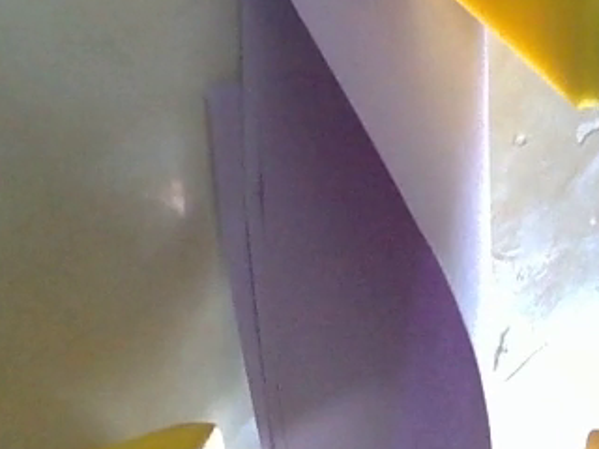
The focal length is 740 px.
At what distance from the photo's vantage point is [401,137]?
3.89 inches

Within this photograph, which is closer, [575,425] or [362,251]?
[362,251]

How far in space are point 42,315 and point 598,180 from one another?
0.119 meters

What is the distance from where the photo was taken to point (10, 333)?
8.0 centimetres

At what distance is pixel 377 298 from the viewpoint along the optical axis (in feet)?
0.334

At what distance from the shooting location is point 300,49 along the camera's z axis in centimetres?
9.1

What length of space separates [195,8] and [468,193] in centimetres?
5.1

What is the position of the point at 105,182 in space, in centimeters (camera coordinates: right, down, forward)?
(-2.0, -0.5, 8.2)

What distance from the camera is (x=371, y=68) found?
0.311ft

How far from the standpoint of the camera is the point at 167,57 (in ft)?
0.269

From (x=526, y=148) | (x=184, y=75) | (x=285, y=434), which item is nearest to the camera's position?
(x=184, y=75)

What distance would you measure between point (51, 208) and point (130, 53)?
0.018m

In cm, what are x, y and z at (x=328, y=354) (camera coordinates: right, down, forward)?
(0.4, 1.8, 10.3)

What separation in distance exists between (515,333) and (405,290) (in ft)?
0.183

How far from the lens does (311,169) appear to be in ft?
0.313

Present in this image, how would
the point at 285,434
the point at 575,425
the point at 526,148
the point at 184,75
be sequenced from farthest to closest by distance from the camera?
the point at 575,425, the point at 526,148, the point at 285,434, the point at 184,75

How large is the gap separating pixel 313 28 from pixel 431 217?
0.105ft

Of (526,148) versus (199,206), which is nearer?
(199,206)

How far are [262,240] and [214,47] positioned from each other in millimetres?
25

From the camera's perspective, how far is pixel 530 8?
7.8 cm

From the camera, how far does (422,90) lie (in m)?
0.100

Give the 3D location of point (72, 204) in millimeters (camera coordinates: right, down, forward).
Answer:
(-23, -2, 80)
